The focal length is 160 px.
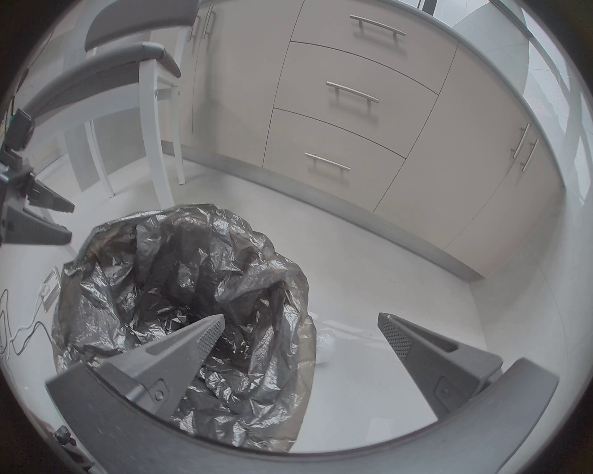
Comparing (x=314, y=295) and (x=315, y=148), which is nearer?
(x=314, y=295)

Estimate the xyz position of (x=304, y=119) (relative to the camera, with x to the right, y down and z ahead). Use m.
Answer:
(0.027, -0.372, 0.431)

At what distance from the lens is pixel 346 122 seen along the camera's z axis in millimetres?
402

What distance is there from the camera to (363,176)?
1.621 feet

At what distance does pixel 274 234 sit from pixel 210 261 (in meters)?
0.354

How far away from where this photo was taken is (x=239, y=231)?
0.490ft

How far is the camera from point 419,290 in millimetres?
503

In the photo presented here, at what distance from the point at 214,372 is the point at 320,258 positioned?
402 millimetres

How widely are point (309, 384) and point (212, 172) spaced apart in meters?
0.845

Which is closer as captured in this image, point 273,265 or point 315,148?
point 273,265

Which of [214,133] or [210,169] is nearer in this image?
[214,133]

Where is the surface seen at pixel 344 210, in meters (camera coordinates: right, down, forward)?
(0.204, -0.116, 0.656)

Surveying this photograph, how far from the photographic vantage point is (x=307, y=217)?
2.048 ft

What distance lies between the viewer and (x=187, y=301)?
0.189 meters

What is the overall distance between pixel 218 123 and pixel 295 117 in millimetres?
318

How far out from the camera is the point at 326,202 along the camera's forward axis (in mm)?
659

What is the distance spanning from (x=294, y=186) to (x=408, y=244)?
58.7 cm

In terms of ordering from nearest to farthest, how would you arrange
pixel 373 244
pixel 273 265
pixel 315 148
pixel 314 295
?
pixel 273 265
pixel 314 295
pixel 315 148
pixel 373 244

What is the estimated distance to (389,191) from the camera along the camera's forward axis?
1.613 feet

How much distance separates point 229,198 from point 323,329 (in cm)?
54.6

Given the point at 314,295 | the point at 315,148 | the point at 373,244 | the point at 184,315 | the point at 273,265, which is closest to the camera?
the point at 273,265

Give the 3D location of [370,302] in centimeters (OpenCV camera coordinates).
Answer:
(21.7, 18.9, 42.2)

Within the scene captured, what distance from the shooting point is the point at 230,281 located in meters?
0.141
